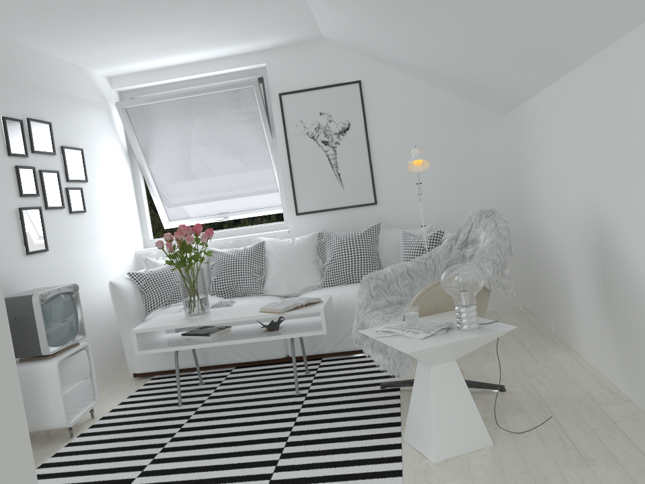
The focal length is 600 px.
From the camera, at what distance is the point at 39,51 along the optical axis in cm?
431

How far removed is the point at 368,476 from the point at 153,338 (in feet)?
6.59

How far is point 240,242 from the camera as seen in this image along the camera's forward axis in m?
5.37

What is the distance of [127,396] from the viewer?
4089mm

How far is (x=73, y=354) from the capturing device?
3.57 meters

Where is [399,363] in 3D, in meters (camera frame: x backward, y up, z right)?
(-2.97, -0.60, 0.38)

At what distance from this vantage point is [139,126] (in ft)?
17.7

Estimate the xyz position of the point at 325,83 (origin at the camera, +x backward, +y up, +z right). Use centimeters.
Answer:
(-516, 136, 3)

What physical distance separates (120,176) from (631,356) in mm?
4278

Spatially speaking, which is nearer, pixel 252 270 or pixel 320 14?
pixel 320 14

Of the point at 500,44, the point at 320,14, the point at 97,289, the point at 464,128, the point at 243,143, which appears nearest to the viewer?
the point at 500,44

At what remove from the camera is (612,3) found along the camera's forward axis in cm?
216

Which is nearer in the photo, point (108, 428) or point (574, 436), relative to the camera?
point (574, 436)

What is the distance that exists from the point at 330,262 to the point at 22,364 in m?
2.27

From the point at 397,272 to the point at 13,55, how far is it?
292 centimetres

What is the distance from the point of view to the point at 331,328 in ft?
13.9

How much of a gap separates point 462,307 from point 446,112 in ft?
9.68

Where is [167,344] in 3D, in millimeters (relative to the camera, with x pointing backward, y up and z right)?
(-3775, -647, -979)

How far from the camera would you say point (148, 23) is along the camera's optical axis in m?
4.07

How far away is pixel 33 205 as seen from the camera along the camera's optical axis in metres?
4.00

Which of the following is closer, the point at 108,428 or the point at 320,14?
the point at 108,428

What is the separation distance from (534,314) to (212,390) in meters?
2.59

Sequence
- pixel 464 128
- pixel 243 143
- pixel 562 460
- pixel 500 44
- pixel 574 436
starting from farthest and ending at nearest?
pixel 243 143
pixel 464 128
pixel 500 44
pixel 574 436
pixel 562 460
